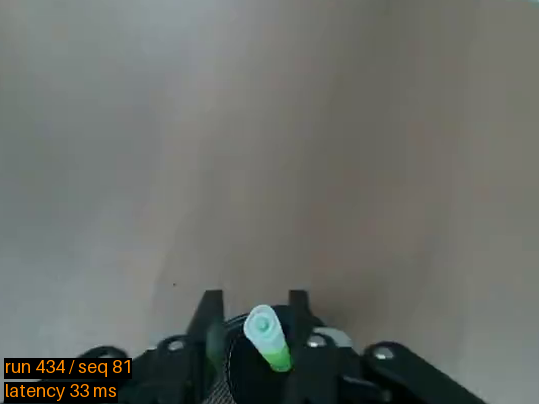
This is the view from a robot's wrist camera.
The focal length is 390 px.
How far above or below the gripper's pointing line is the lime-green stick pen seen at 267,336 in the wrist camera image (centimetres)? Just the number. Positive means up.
-1.0

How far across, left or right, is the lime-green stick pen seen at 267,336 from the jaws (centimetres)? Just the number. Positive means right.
0.4

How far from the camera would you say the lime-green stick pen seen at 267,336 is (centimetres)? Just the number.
15.3

